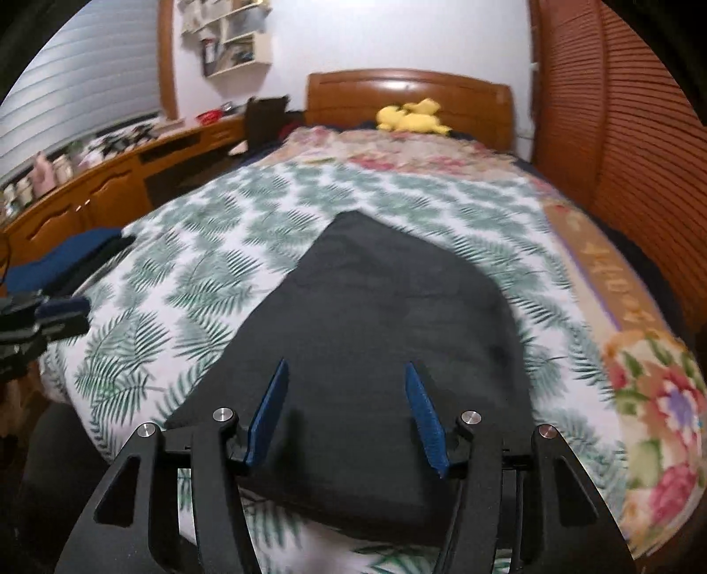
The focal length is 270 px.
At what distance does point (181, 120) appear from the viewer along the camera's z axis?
1.439m

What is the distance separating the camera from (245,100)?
5.778ft

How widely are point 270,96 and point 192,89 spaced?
2.164 ft

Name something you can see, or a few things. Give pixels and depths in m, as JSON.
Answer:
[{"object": "yellow plush toy", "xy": [411, 117], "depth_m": 1.384}]

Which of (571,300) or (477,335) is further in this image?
(571,300)

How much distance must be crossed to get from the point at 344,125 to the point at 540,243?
1.636m

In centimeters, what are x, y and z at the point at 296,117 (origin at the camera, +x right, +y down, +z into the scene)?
(-34.7, -123.2, 159.5)

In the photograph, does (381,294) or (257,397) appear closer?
(257,397)

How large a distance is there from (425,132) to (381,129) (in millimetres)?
272

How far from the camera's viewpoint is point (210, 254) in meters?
0.450

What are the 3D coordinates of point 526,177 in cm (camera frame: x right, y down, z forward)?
(59.6, -38.8, 70.4)

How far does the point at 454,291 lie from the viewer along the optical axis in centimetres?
23.7

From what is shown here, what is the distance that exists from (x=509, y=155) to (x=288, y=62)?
5.672 ft

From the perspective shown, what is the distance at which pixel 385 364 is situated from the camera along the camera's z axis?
0.597 feet

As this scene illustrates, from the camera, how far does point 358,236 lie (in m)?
0.318

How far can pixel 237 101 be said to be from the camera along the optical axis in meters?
1.770

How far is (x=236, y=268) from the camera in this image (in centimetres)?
41.2

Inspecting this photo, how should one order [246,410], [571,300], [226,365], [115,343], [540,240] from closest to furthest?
[246,410]
[226,365]
[115,343]
[571,300]
[540,240]
